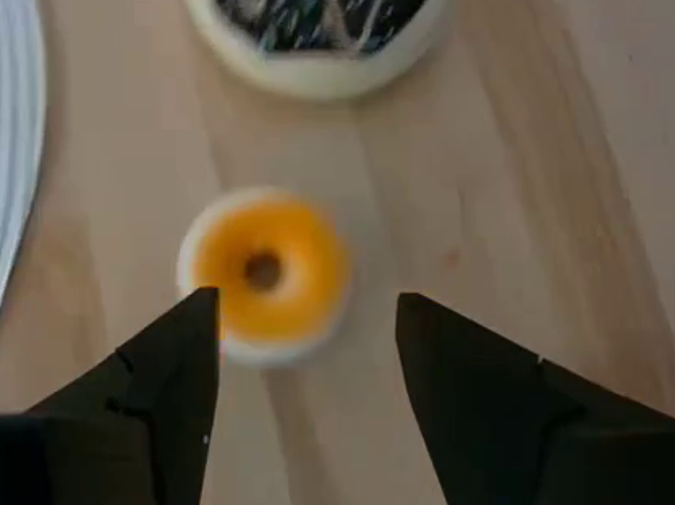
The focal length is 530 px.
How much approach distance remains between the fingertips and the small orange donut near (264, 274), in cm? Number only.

3.9

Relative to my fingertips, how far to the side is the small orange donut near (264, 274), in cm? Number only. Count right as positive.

-1.1

